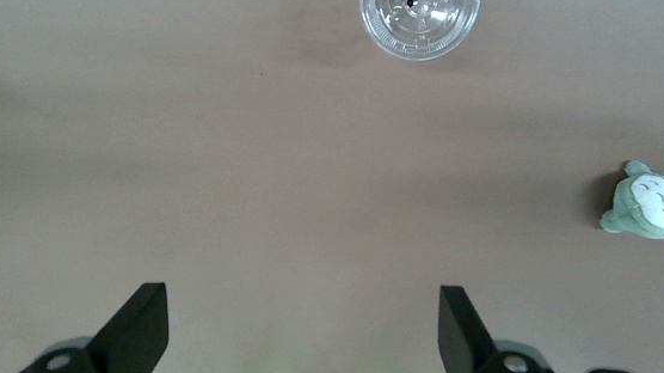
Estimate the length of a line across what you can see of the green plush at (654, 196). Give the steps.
True size ≈ 7.6 cm
Edges: (648, 237), (659, 172)
Size in the image = √((659 − 648)² + (237 − 172)²) = 66 px
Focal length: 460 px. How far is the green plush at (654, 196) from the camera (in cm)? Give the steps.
Distance = focal length × true size ÷ size in the image = 460 × 7.6 ÷ 66 = 53.0 cm
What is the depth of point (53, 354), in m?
0.116
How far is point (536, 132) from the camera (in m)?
0.559
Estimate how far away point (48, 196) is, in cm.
58.2
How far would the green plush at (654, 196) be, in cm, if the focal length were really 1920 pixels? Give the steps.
Distance = focal length × true size ÷ size in the image = 1920 × 7.6 ÷ 66 = 221.1 cm
